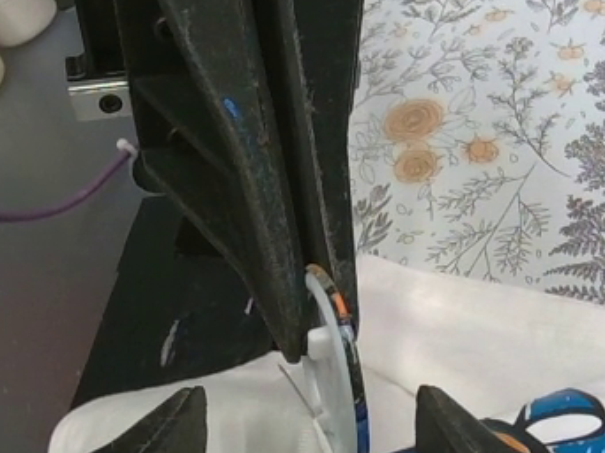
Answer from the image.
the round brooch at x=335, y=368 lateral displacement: Right by 0.5 cm.
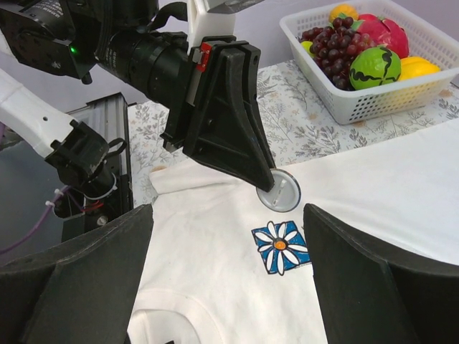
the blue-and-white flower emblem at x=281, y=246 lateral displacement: Right by 7.9 cm.
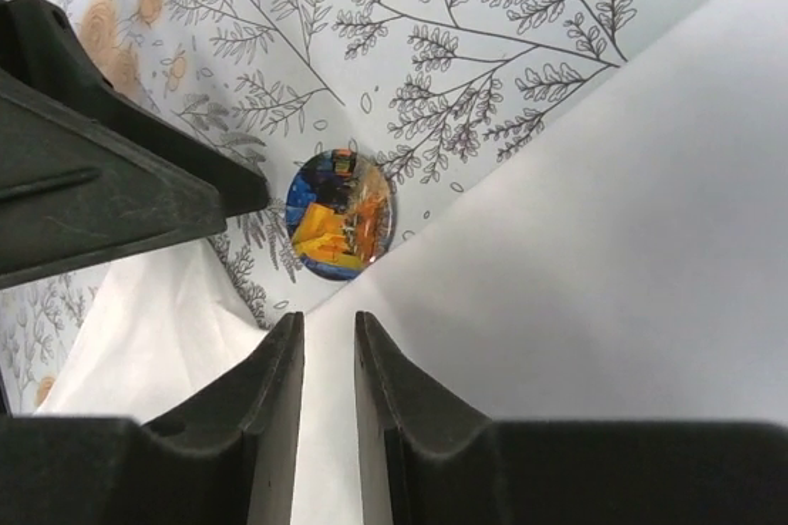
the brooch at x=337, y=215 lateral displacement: Right by 0.3 cm.
